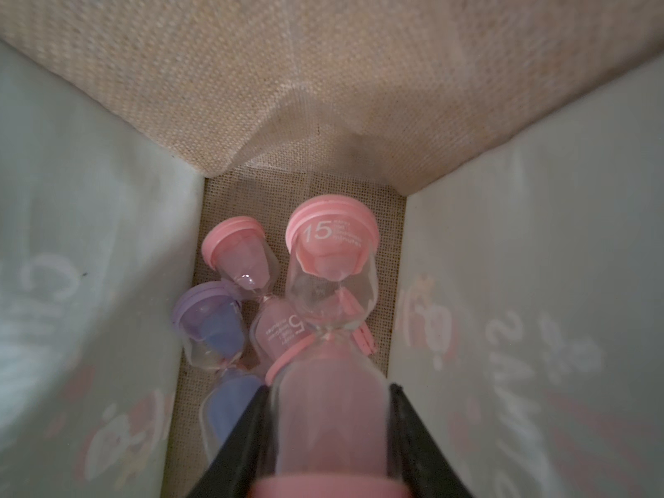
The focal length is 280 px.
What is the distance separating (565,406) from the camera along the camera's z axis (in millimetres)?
83

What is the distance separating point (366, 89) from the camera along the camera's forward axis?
9.8 centimetres

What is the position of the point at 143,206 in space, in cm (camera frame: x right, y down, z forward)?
(-9.3, -2.0, 13.1)

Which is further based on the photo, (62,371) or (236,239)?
(236,239)

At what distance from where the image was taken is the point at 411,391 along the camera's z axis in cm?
17.3

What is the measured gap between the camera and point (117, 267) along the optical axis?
4.83 inches

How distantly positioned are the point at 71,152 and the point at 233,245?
0.273ft

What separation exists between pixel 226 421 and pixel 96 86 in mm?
136

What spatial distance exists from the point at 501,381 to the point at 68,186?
17.2cm

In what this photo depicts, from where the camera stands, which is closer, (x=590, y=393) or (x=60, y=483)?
(x=590, y=393)

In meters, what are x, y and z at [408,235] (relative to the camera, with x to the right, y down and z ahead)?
(0.052, -0.009, 0.194)

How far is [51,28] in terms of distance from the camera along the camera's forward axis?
0.218 feet

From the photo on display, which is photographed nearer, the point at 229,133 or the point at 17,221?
the point at 17,221

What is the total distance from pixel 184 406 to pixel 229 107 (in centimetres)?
18.7

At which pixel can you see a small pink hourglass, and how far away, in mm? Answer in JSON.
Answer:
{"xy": [240, 254], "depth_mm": 160}

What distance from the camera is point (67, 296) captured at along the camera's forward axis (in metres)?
0.101

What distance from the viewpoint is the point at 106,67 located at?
0.268ft

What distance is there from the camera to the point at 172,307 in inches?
6.74
